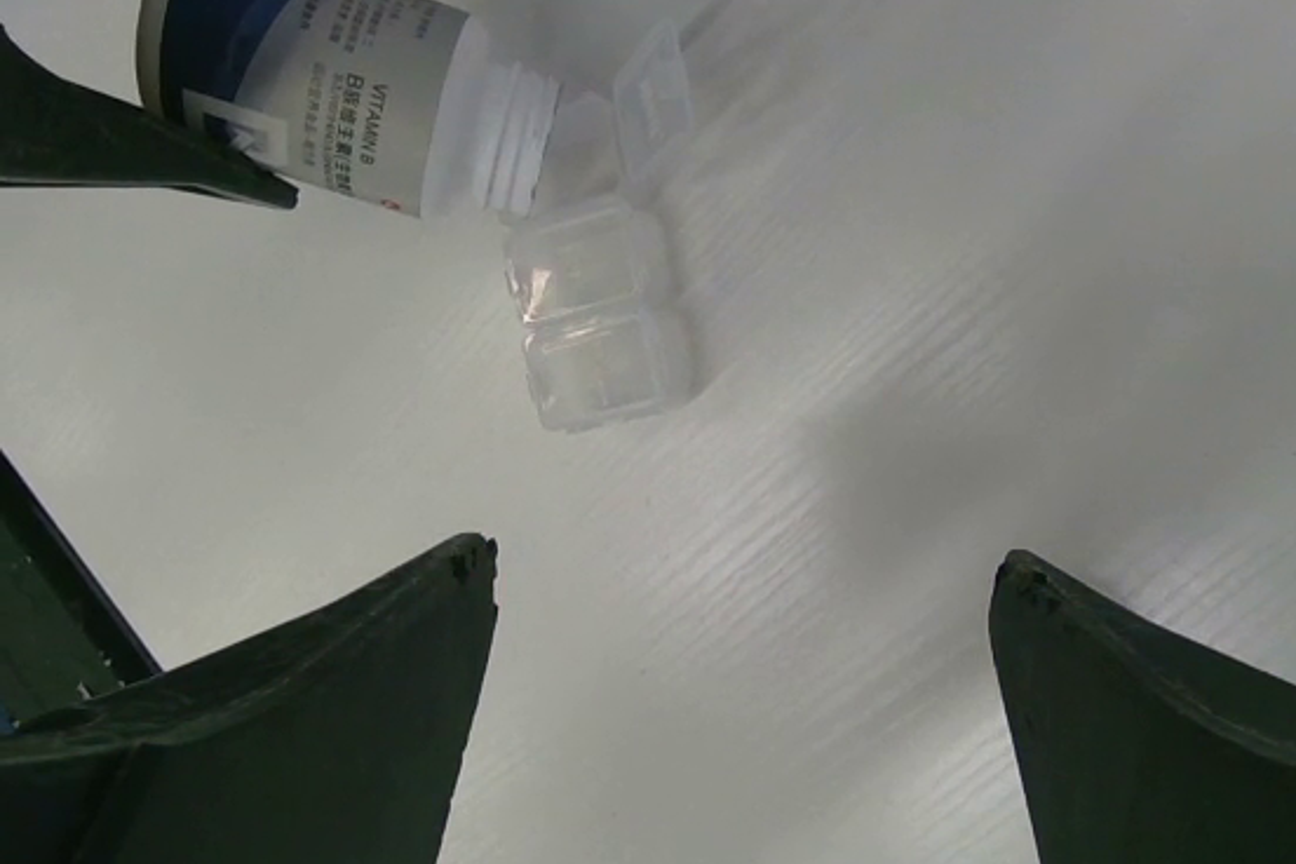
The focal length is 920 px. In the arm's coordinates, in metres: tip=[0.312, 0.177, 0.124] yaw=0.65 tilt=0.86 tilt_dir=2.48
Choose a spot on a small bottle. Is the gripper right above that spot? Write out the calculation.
Small bottle: at (358, 85)
Going straight down, the gripper lands at: (856, 500)
Gap right in the image ≈ -0.094 m
Gap up in the image ≈ 0.093 m
Image right, in the arm's axes = (cos(yaw), sin(yaw)) = (cos(0.65), sin(0.65)) = (0.796, 0.605)
Image up, in the arm's axes = (-sin(yaw), cos(yaw)) = (-0.605, 0.796)
Move = gap right × image right + gap up × image up = -0.094 × (0.796, 0.605) + 0.093 × (-0.605, 0.796) = (-0.131, 0.017) m
New position = tip + move = (0.312, 0.177) + (-0.131, 0.017) = (0.181, 0.194) m
Length of the move = √((-0.131)² + 0.017²) = 0.132 m
Lined up (within 0.02 m)? 0.132 ≥ 0.02, so no
